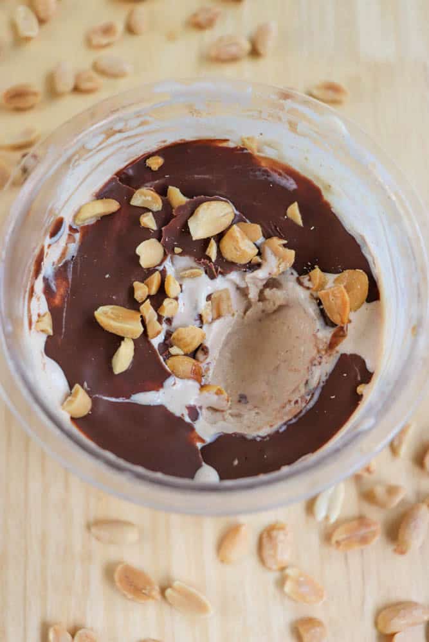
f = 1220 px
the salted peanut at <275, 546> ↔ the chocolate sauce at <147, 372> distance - 2 in
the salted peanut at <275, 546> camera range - 13 in
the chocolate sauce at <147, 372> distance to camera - 12 in
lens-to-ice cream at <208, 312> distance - 13 in
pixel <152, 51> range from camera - 14 in
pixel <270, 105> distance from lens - 13 in
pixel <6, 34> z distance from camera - 13 in
